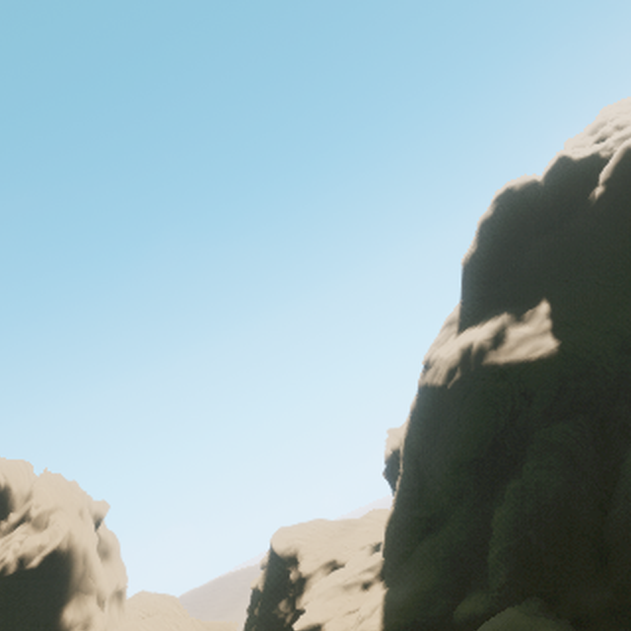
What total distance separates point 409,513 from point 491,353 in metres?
17.5

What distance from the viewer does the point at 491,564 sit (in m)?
39.8

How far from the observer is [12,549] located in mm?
62261

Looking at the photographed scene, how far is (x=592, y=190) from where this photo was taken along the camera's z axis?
173 ft

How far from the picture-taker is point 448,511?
49825 mm

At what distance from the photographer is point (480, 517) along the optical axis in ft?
147

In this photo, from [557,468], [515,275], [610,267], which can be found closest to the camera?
[557,468]

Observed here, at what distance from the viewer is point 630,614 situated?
32.3 meters

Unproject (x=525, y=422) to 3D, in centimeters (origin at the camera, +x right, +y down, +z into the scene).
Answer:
(1556, 800, 4446)

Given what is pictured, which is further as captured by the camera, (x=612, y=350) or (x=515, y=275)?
(x=515, y=275)

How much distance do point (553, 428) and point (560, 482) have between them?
15.7ft

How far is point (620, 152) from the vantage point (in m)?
50.6

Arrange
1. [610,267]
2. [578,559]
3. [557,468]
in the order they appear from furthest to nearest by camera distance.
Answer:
[610,267], [557,468], [578,559]

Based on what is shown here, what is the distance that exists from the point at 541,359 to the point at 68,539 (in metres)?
52.6

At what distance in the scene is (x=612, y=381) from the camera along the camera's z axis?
4175 centimetres

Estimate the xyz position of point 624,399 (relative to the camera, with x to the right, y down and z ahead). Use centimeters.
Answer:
(2174, 593, 4199)

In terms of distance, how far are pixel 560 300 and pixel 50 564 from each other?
184 feet

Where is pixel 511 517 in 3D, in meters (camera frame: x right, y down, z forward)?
(13.29, 13.65, 39.77)

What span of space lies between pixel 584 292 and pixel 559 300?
1924mm

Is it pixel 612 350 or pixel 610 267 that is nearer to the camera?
pixel 612 350

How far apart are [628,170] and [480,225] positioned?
13062 millimetres

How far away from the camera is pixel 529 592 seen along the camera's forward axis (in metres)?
37.4

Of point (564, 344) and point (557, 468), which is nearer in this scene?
point (557, 468)
